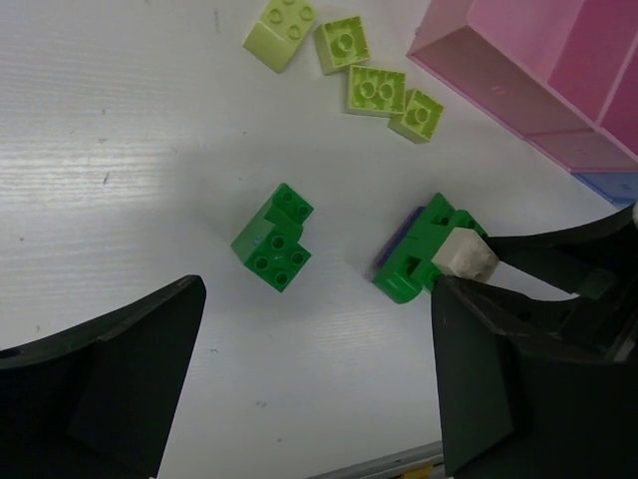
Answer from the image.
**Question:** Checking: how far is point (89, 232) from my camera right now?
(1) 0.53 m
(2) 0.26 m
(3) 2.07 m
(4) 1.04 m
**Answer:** 2

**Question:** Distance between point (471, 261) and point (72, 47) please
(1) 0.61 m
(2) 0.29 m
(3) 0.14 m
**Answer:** 2

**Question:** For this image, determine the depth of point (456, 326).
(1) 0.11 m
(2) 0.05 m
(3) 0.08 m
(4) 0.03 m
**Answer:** 1

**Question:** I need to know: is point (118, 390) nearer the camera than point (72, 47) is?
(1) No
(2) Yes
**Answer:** 2

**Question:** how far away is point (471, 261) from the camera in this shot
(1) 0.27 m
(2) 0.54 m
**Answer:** 1

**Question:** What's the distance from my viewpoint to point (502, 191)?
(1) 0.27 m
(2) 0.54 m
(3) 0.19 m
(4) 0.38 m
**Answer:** 4

